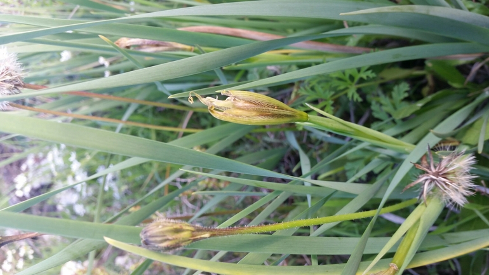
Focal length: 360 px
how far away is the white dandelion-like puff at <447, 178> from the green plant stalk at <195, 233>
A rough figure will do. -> 132 mm
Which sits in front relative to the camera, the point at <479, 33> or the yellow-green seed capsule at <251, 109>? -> The yellow-green seed capsule at <251, 109>
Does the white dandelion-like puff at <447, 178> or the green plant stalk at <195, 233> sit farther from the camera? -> The white dandelion-like puff
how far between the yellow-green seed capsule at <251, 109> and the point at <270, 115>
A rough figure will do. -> 11 mm
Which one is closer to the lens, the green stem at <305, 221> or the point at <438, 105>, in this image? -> The green stem at <305, 221>
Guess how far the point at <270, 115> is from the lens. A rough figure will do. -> 156 mm
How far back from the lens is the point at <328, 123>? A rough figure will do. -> 178 mm
